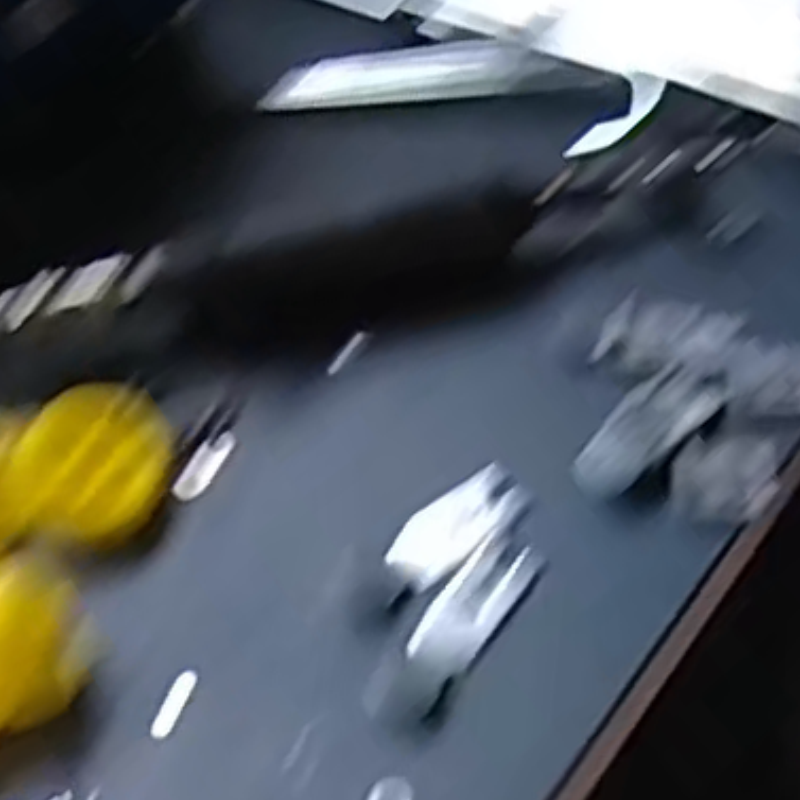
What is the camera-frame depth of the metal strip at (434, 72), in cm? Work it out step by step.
Edges: (256, 106), (611, 76)
Real span across the view ≈ 16.9 cm
Apparent span = √((611 - 256)² + (106 - 76)²) = 356 px
Focal length ≈ 1230 px
Distance = focal length · real span / apparent span = 1230 · 16.9 / 356 = 58.4 cm
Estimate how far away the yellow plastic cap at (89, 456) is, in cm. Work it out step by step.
Edges: (5, 462), (174, 462)
Real span across the view ≈ 5.7 cm
Apparent span = 174 - 5 = 169 px
Distance = focal length · real span / apparent span = 1230 · 5.7 / 169 = 41.5 cm
